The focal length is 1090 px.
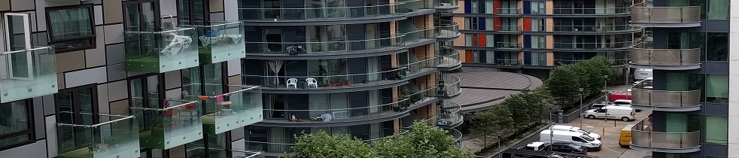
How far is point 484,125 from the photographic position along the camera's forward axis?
70.0m

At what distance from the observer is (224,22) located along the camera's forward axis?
30.2 meters

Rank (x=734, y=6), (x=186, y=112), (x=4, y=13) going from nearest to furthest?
(x=4, y=13) → (x=186, y=112) → (x=734, y=6)

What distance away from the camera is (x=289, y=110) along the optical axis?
5675 centimetres

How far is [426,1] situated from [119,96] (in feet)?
118

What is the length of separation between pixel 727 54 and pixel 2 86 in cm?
2999

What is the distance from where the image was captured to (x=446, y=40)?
211 ft

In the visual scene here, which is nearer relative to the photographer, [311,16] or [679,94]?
[679,94]

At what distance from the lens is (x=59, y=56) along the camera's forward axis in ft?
83.0

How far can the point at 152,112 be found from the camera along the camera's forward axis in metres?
27.6

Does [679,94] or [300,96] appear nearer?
[679,94]

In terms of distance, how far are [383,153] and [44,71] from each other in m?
19.9

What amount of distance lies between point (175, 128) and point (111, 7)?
3.52 meters

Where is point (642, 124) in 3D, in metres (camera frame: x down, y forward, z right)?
(1.91, 46.45, 11.45)

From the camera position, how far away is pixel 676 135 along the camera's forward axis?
146 feet

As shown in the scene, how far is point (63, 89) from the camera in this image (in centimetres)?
2560

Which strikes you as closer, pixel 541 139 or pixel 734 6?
pixel 734 6

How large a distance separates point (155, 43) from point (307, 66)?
29504 mm

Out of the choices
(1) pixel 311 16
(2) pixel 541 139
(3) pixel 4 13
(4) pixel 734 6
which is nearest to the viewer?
(3) pixel 4 13

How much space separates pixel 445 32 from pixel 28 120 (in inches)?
1666

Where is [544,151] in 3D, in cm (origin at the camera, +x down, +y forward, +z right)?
(452, 6845, 1087)

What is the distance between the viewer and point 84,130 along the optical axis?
25.4 metres

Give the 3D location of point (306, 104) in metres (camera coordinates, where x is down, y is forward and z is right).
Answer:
(1.36, 56.89, -3.29)
